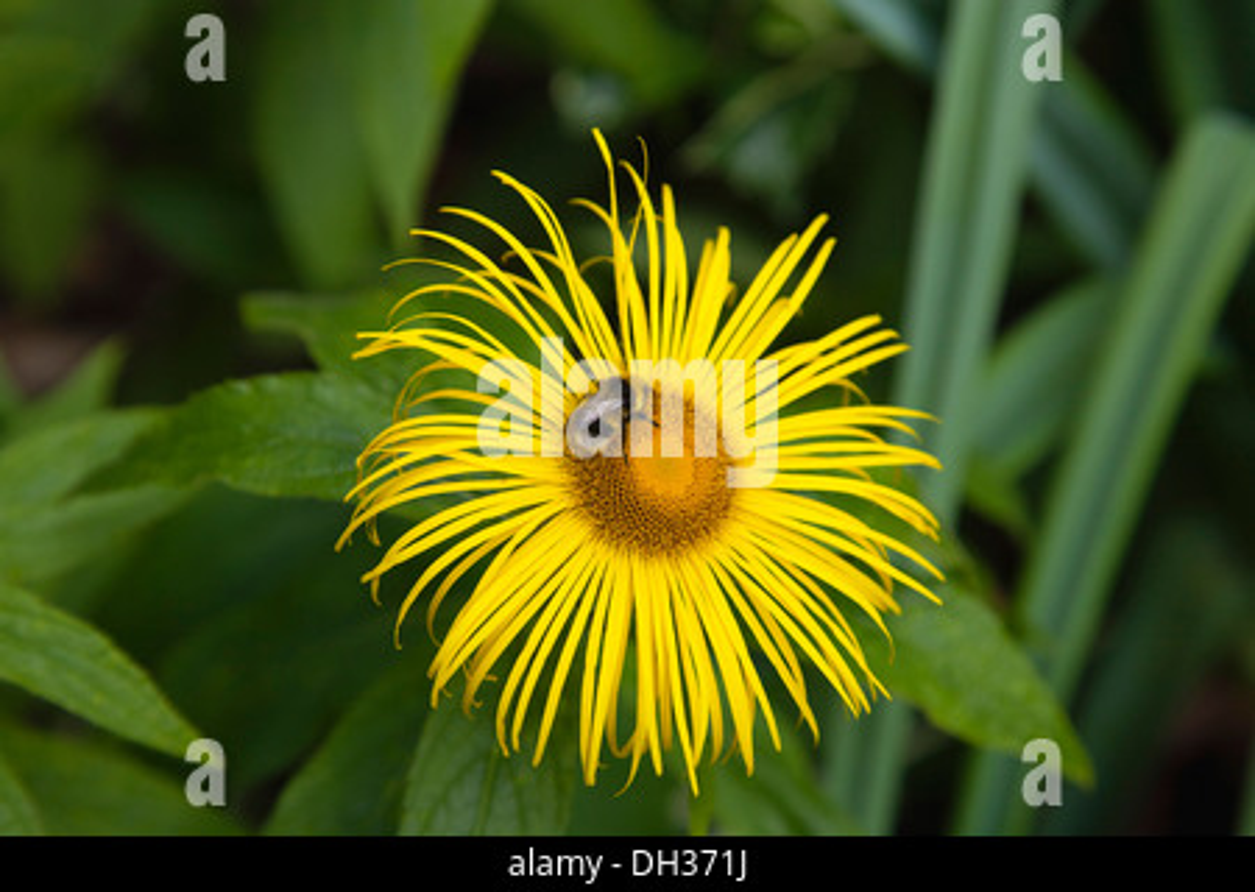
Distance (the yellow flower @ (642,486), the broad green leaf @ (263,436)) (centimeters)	5.7
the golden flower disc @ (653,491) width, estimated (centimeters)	2.1
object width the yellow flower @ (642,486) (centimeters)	8.8
